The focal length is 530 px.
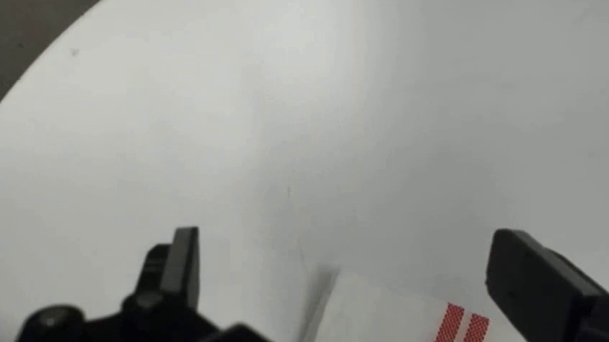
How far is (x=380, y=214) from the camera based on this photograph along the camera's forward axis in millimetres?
360

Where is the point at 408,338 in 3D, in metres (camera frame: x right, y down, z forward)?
(0.070, 0.114, 0.367)

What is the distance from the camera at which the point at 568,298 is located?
135 mm

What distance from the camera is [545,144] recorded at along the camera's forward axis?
13.73 inches

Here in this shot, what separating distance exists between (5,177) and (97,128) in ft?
0.287

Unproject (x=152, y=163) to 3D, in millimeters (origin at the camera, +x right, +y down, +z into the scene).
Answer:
(-109, -6, 372)

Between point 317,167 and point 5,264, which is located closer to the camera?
point 317,167

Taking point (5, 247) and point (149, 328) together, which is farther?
point (5, 247)

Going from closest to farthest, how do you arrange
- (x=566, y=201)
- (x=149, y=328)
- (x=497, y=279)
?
(x=149, y=328)
(x=497, y=279)
(x=566, y=201)

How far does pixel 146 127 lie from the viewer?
1.213ft

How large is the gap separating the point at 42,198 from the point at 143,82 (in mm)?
120

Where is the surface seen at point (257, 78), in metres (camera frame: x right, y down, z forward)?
(-0.032, -0.063, 0.359)

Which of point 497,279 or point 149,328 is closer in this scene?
point 149,328

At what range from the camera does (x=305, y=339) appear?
374 mm

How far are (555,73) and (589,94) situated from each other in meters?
0.023

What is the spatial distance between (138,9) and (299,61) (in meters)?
0.118

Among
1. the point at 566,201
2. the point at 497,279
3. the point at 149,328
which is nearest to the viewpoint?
the point at 149,328

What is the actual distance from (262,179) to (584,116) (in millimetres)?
203

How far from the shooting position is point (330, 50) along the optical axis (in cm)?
35.3

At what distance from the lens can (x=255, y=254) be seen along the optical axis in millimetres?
371

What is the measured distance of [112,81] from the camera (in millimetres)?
369

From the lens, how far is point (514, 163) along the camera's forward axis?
351 millimetres

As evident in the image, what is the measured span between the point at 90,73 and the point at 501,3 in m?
0.276
